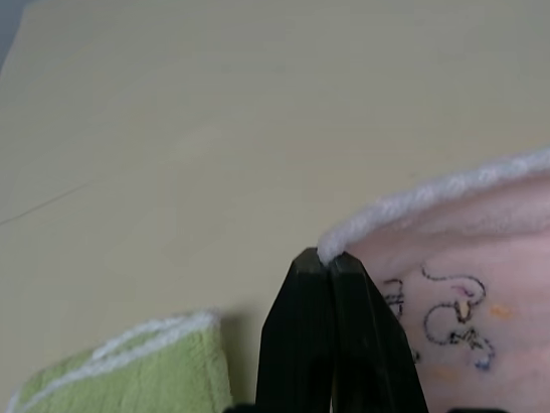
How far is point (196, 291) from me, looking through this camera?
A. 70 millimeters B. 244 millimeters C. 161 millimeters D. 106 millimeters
B.

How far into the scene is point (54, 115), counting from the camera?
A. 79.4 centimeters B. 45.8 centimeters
B.

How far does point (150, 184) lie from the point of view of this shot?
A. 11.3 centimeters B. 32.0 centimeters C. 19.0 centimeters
B.

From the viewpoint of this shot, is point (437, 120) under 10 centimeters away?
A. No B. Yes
A.

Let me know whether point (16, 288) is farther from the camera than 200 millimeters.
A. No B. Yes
B.

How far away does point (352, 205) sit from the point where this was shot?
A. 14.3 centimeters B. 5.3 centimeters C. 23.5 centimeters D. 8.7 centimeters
C.

